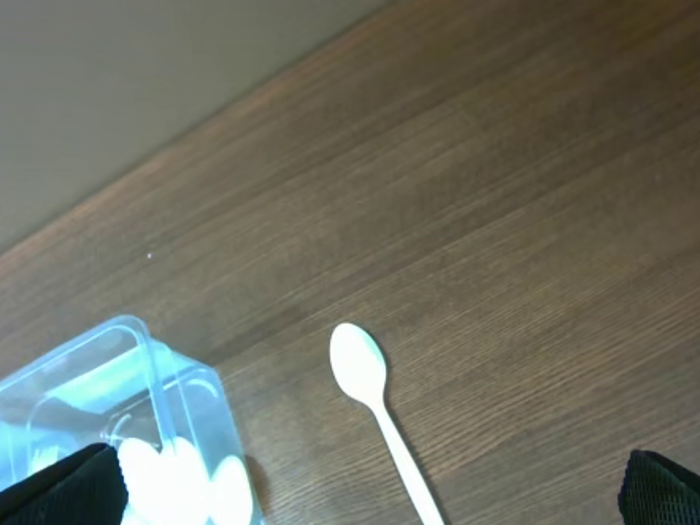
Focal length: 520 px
Q: Do you know how far the fingertips are from the white spoon at (388, 432), in centimetres?
A: 26.2
